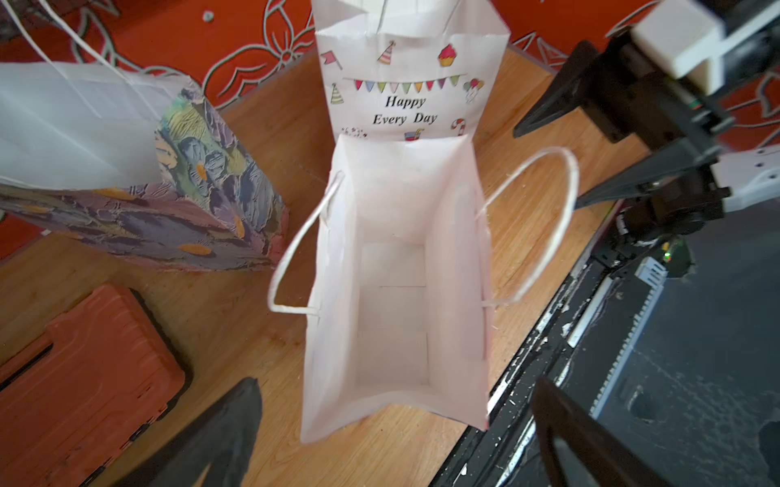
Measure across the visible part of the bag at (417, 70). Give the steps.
Actual size ≈ 20.4 cm
Edges: (321, 70), (497, 70)
Apparent size = 497 − 321 = 176 px
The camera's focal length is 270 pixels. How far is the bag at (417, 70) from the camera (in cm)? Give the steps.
Depth = focal length × actual size / apparent size = 270 × 20.4 / 176 = 31.3 cm
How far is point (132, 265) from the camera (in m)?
0.459
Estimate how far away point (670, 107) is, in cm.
19.8
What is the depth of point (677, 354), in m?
0.428
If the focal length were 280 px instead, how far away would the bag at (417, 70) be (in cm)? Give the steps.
Depth = focal length × actual size / apparent size = 280 × 20.4 / 176 = 32.5 cm
